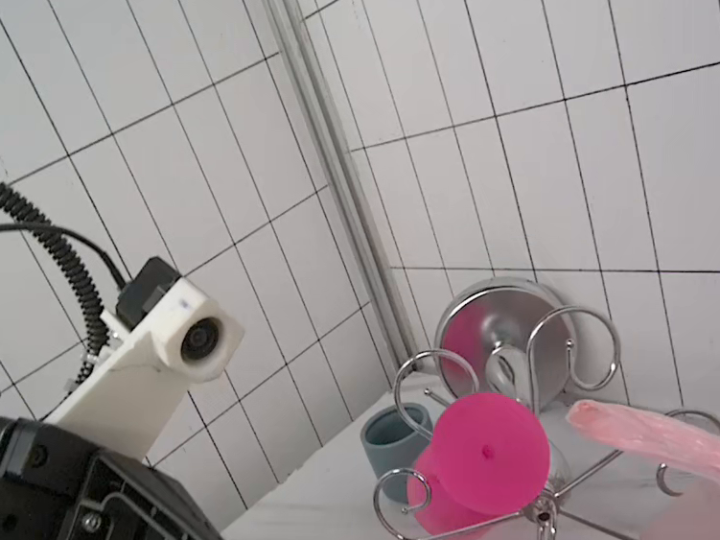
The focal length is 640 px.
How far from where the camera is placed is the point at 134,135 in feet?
2.382

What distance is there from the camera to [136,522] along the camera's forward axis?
0.229 metres

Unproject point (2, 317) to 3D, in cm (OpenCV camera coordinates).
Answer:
(-37.1, 4.7, 63.2)

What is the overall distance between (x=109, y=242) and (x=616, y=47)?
525mm

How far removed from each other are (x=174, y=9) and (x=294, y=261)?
31.4 cm

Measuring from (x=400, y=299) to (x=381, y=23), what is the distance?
13.72 inches

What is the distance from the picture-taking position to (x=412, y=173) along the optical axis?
81.4cm

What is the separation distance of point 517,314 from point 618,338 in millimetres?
105

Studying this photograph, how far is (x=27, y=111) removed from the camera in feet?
2.136

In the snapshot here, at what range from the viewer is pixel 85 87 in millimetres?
689

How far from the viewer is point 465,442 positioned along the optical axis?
428 millimetres

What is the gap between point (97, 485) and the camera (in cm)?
22.4

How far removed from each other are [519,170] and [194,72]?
38.5 cm

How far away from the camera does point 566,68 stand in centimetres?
61.4

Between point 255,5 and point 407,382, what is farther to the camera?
point 407,382

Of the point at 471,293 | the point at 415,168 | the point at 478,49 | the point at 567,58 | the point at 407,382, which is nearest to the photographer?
the point at 567,58

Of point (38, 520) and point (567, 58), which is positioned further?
point (567, 58)

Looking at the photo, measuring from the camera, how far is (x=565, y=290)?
28.05 inches

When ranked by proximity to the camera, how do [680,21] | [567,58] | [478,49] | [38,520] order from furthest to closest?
[478,49] > [567,58] > [680,21] > [38,520]

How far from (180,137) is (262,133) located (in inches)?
4.41

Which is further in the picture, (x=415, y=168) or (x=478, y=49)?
(x=415, y=168)

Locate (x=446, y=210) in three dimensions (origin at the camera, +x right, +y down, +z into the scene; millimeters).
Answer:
(98, -61, 797)

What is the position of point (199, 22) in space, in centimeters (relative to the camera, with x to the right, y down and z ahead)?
(-19.2, -26.4, 77.6)
